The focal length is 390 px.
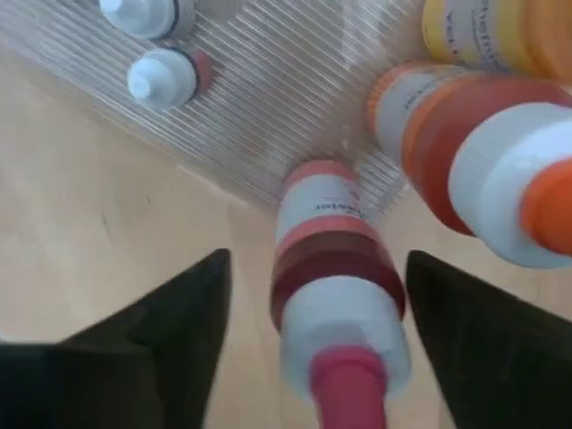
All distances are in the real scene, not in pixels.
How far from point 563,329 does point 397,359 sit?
0.028 metres

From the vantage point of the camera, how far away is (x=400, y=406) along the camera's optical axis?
0.211 metres

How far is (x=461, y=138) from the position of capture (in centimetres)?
7.5

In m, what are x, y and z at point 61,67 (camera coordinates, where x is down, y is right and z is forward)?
(-0.057, -0.087, 0.148)

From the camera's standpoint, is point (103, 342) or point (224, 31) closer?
point (103, 342)

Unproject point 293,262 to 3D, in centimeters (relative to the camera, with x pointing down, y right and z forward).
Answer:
(1.1, 0.2, 8.7)

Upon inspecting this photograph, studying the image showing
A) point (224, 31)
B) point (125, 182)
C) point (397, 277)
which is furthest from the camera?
point (125, 182)

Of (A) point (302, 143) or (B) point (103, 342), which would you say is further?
(A) point (302, 143)

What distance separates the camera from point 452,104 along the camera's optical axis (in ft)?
0.271

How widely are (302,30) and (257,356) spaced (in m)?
0.154

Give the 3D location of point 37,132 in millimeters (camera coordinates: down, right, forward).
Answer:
(-34, -103, 158)

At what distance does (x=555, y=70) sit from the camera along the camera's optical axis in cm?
7.8

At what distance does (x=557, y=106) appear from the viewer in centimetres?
6.9

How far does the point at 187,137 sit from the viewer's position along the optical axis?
0.157 m

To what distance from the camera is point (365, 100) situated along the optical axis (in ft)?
0.493

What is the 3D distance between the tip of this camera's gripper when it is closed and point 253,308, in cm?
8.7

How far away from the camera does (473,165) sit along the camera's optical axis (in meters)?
0.070

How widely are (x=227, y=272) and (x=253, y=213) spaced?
0.254 feet

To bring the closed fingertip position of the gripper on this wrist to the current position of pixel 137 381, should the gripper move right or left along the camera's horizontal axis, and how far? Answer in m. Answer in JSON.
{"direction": "left", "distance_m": 0.031}

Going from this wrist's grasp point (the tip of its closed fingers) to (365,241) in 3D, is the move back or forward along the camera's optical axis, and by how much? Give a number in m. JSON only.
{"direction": "back", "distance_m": 0.018}

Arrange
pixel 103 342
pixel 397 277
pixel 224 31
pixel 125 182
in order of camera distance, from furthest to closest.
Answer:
pixel 125 182 → pixel 224 31 → pixel 397 277 → pixel 103 342

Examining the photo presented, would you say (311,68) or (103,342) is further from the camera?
(311,68)

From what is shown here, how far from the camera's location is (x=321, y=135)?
0.156m

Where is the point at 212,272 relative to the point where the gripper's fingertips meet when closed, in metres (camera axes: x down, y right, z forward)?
(-0.006, -0.027, -0.019)

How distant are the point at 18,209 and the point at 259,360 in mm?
135

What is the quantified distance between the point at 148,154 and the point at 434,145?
0.119 metres
